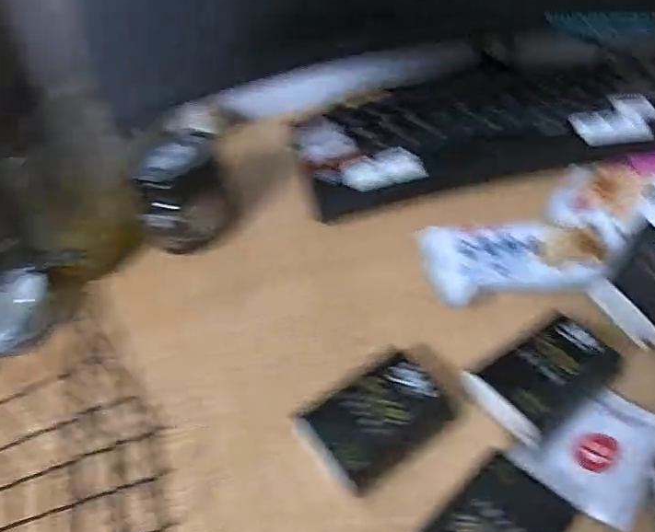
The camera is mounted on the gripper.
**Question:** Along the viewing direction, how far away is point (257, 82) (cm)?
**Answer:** In camera coordinates, point (257, 82) has a depth of 28.0 centimetres.

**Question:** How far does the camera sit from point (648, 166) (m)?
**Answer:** Point (648, 166) has a depth from the camera of 0.357 metres.

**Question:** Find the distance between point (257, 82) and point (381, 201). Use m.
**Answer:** The actual distance between point (257, 82) and point (381, 201) is close to 0.123 metres.

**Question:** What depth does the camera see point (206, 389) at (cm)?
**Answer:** The distance between the lens and point (206, 389) is 29.8 centimetres.

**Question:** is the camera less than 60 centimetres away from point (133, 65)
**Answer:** yes

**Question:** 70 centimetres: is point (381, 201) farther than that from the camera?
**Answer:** no

